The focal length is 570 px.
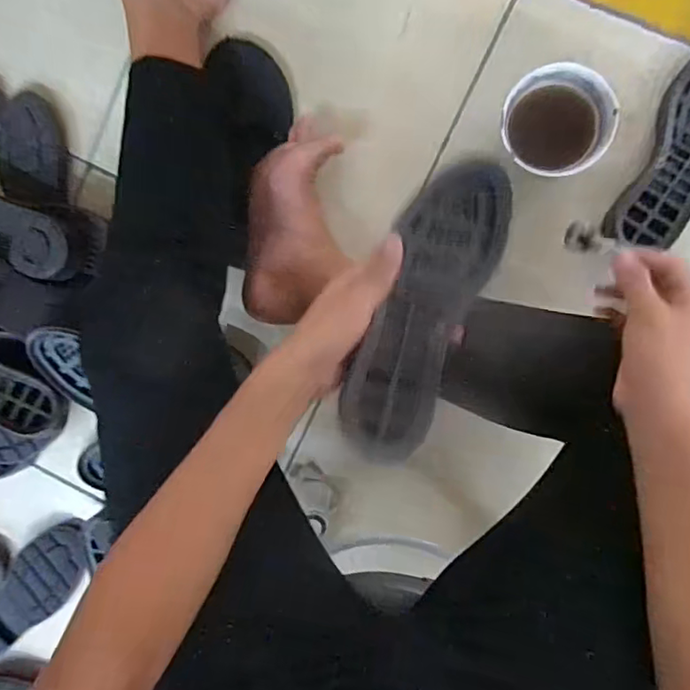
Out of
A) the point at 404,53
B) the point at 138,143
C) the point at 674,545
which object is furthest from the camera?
the point at 404,53

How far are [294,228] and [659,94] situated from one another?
0.430m

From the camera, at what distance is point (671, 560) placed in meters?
0.390

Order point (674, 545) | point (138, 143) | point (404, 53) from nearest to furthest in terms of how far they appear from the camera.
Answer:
point (674, 545) → point (138, 143) → point (404, 53)

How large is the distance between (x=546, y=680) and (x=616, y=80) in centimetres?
62.0

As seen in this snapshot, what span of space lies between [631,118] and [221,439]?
1.936 feet

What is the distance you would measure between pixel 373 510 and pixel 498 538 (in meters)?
0.232

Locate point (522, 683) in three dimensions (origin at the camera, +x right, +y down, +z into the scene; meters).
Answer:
(0.144, 0.278, 0.473)

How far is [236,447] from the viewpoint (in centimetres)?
38.3

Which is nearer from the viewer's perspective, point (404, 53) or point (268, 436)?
point (268, 436)

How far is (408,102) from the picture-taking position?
711mm

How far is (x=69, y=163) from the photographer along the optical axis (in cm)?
70.9

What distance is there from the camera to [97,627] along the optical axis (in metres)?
0.340

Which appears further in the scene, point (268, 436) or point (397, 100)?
point (397, 100)

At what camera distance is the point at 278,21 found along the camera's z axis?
669mm

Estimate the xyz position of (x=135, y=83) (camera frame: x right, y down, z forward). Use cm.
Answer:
(-23.1, -28.7, 61.9)

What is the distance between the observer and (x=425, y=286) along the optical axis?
46.4 centimetres

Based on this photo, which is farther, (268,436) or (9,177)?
(9,177)

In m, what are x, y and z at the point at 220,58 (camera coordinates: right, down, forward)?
(-0.147, -0.333, 0.664)

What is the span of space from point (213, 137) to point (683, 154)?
522 millimetres

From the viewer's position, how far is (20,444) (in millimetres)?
688

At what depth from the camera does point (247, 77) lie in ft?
2.213

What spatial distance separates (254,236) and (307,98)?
0.616 ft
